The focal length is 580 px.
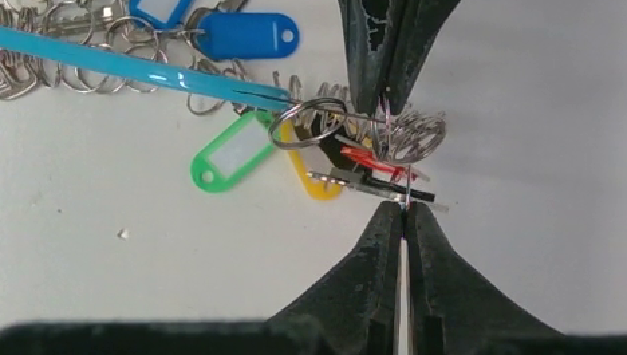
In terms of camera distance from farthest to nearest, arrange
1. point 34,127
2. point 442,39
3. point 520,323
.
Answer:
1. point 442,39
2. point 34,127
3. point 520,323

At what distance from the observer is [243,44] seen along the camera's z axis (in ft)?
0.939

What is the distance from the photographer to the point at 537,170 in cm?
33.3

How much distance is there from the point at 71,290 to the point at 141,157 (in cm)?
6.7

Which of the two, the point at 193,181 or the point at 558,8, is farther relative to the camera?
the point at 558,8

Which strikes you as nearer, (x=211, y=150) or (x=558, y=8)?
(x=211, y=150)

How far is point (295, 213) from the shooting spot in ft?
0.997

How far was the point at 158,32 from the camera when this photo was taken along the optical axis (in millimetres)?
279

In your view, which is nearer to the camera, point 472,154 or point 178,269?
point 178,269

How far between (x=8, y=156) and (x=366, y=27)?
0.204 metres

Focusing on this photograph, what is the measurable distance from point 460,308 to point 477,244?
0.262 m

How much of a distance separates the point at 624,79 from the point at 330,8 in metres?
0.197

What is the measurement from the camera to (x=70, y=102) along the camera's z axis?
0.277 metres

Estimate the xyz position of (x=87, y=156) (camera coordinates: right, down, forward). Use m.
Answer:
(-0.101, -0.010, 0.281)

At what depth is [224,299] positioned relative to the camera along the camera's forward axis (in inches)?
11.84

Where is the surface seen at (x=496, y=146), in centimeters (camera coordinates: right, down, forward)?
(10.7, -1.8, 32.5)

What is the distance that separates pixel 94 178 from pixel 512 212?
223 millimetres

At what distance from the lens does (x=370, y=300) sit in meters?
0.085

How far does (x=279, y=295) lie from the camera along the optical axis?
1.006ft

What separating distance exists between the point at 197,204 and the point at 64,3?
0.107m

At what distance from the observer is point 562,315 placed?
0.347m

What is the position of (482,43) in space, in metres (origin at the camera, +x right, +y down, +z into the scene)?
(0.097, -0.077, 0.317)

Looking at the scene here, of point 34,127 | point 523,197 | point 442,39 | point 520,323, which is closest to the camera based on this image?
point 520,323
